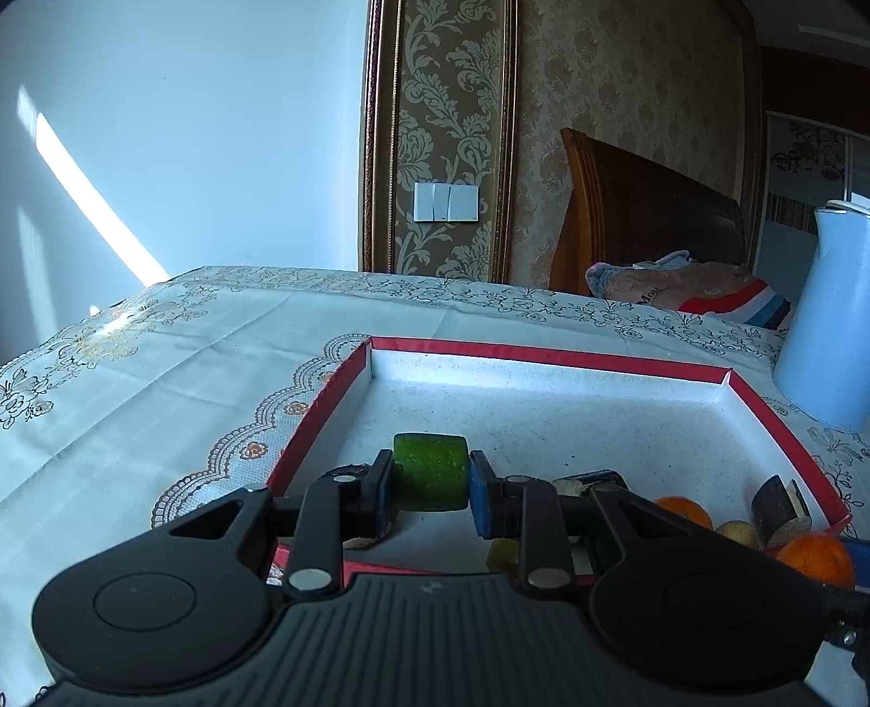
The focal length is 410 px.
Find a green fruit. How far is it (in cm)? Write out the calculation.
Pixel: (429, 470)
Opposite edges: (430, 434), (430, 512)
Size in the image = 512 − 434 = 78 px
Physical size ≈ 2.8 cm
Depth = focal length × physical size ÷ size in the image = 410 × 2.8 ÷ 78 = 14.7 cm
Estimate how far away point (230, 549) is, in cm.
6.4
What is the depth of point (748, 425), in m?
0.252
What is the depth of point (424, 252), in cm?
92.7
